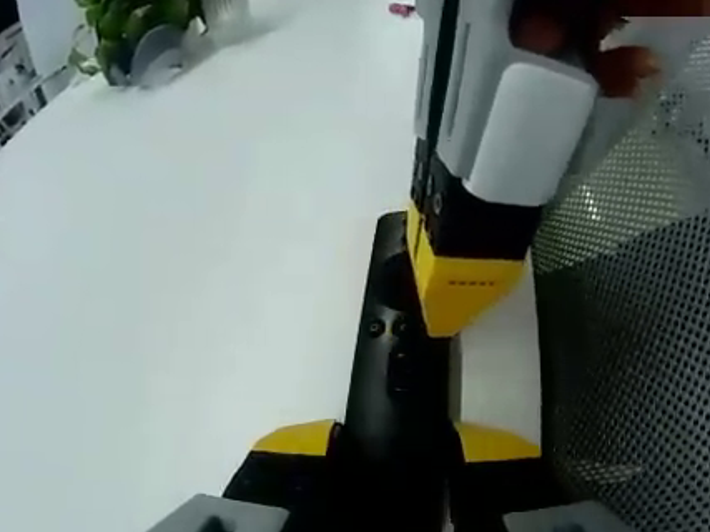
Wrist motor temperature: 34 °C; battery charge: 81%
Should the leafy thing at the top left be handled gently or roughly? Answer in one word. Gently
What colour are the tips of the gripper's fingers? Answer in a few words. Bright yellow
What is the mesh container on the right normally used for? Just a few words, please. Holding or storing items
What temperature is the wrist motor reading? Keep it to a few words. 34 °C
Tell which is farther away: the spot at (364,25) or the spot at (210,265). the spot at (364,25)
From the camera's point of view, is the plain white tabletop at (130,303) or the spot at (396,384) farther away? the plain white tabletop
